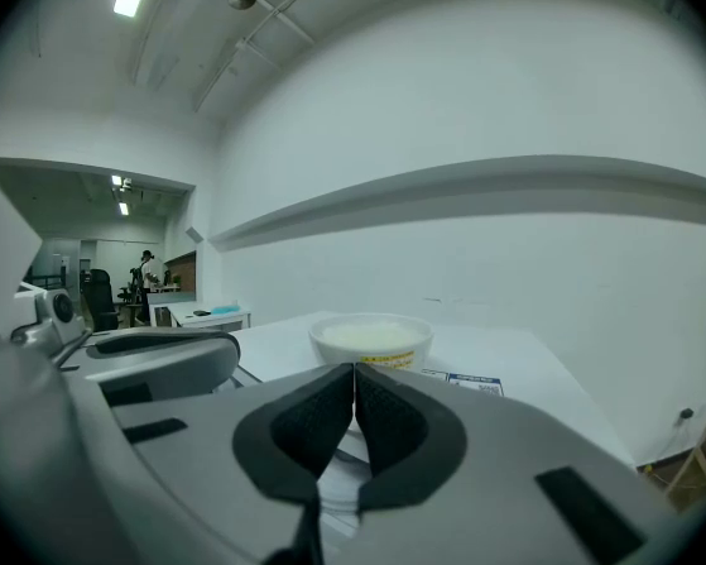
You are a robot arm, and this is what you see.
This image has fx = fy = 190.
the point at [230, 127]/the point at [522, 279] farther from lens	point at [230, 127]
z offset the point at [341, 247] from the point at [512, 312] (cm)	38.5
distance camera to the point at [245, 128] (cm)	128.0
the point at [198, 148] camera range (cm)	150.9
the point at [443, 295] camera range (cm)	70.1
